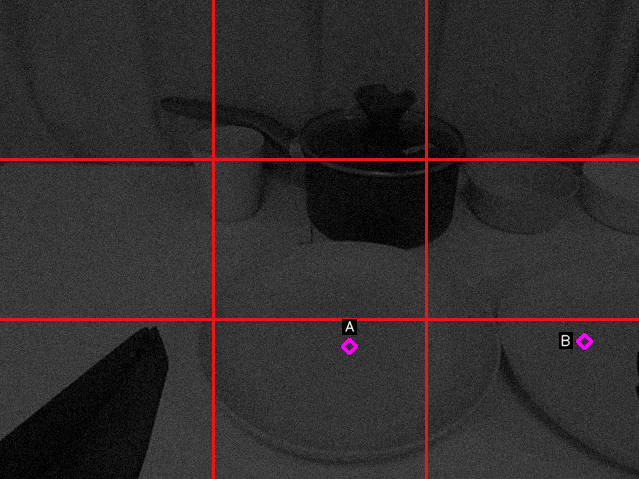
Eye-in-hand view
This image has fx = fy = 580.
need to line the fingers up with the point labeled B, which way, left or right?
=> right
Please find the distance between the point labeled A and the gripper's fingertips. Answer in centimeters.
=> 36.9
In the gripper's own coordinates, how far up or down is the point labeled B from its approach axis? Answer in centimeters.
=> 25.2 down
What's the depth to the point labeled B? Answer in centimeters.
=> 46.1
